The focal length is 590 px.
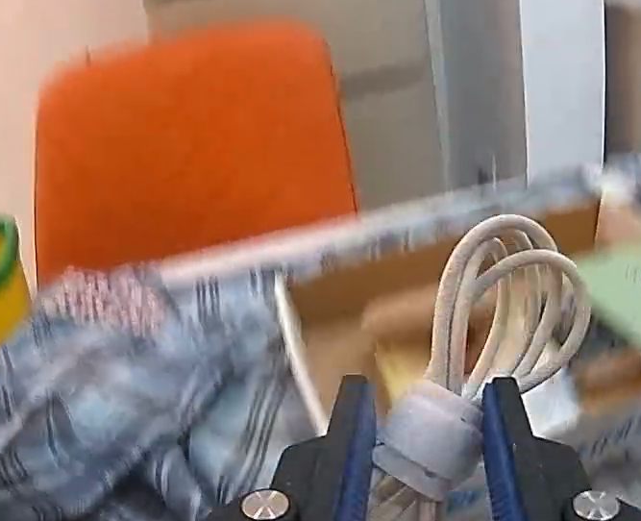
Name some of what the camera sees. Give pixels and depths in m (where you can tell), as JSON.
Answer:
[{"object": "box", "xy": [345, 286], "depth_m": 0.378}, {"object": "coiled white cable", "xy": [509, 291]}]

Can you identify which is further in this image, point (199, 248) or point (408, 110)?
point (408, 110)

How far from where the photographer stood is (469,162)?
1.68m

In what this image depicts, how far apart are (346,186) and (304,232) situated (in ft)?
0.19

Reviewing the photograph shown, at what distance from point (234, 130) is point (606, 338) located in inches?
15.44

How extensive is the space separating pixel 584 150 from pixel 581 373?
1243 mm

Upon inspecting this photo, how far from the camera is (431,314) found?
0.30 metres

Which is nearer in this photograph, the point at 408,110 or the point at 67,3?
the point at 408,110

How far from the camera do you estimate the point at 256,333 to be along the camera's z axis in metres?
0.39

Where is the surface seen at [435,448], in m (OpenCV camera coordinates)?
(0.023, 0.039, 0.115)

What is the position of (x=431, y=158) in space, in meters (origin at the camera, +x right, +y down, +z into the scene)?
(0.227, -0.213, 1.199)

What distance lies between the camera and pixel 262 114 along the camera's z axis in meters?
0.54

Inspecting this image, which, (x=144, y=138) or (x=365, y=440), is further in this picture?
(x=144, y=138)

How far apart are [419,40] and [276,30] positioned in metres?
0.64

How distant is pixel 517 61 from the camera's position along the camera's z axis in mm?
1252

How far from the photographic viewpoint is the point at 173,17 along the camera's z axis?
38.47 inches

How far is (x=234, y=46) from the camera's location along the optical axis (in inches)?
21.26

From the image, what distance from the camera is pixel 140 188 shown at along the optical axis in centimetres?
58.8
